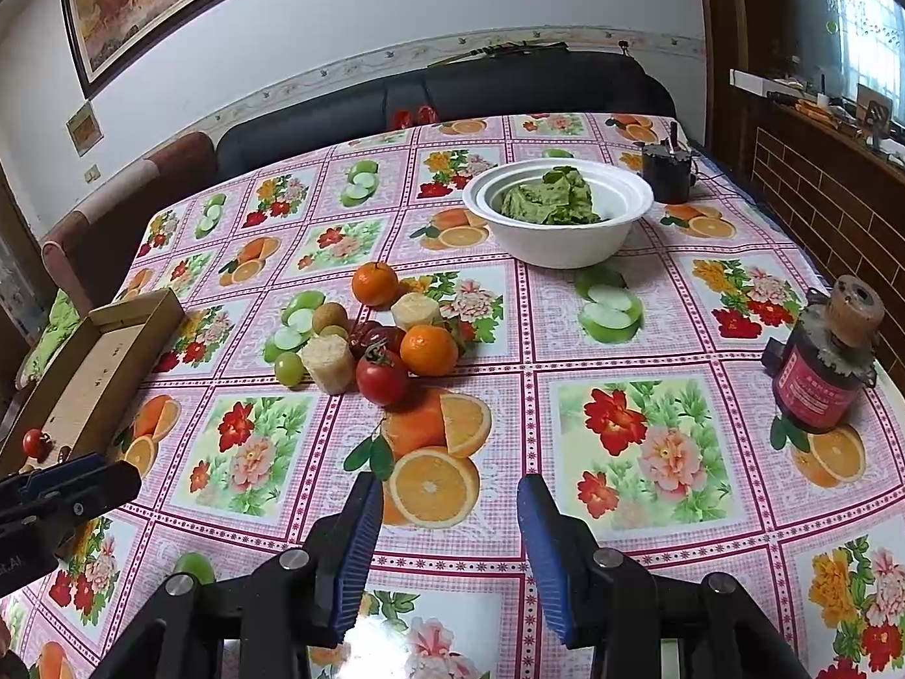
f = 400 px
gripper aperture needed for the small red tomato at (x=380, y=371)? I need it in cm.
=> About 3.2 centimeters
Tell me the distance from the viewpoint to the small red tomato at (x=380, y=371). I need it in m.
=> About 0.223 meters
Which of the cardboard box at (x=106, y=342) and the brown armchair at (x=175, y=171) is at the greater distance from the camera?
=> The brown armchair
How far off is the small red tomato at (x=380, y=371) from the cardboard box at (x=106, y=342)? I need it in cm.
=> About 44.3 centimeters
